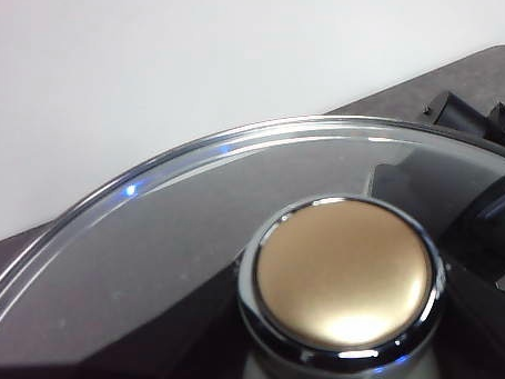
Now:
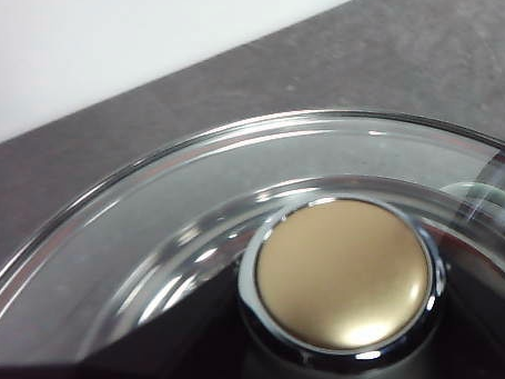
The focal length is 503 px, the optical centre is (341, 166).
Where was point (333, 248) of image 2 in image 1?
moved
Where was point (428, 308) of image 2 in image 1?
moved
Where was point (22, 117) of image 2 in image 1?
hidden
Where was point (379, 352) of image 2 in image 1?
moved
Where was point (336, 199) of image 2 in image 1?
moved
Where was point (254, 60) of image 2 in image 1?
hidden
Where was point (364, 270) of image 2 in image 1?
moved
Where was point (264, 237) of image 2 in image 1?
moved
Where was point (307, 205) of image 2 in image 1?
moved
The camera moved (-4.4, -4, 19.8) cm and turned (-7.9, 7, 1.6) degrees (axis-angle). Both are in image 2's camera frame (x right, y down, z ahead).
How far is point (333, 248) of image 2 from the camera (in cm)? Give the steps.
Match in image 1: it moved, so can't triangulate
Estimated depth ≈ 10.7 cm
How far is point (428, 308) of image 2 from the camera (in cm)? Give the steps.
Match in image 1: it moved, so can't triangulate
Estimated depth ≈ 9.9 cm
